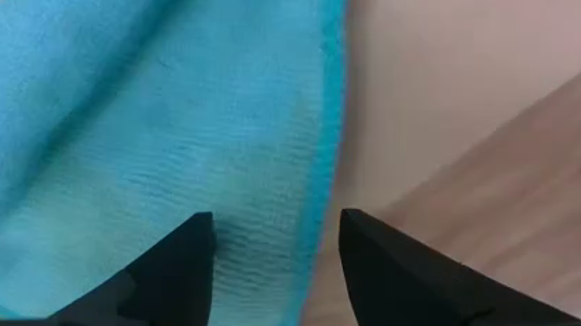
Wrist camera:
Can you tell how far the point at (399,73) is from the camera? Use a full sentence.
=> The point at (399,73) is at a depth of 11.5 centimetres.
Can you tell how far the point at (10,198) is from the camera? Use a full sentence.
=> The point at (10,198) is at a depth of 12.0 centimetres.
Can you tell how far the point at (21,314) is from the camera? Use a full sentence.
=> The point at (21,314) is at a depth of 13.0 centimetres.
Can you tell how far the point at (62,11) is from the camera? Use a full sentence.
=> The point at (62,11) is at a depth of 10.6 centimetres.
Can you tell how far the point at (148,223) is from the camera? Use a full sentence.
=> The point at (148,223) is at a depth of 12.2 centimetres.
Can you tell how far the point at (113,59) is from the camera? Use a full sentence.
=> The point at (113,59) is at a depth of 11.3 centimetres.
